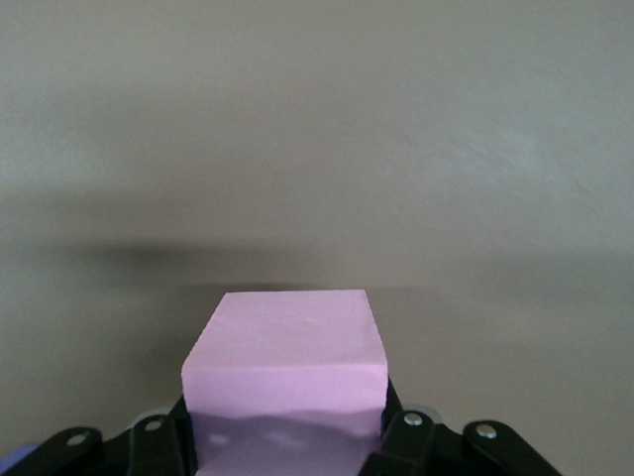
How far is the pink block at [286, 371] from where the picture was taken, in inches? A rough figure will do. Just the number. 4
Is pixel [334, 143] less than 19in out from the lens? Yes.
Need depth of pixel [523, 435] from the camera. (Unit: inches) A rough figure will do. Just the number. 10
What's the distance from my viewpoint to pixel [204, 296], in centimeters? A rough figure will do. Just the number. 25
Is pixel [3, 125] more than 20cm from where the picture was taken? Yes.
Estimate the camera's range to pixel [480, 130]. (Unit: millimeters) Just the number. 233
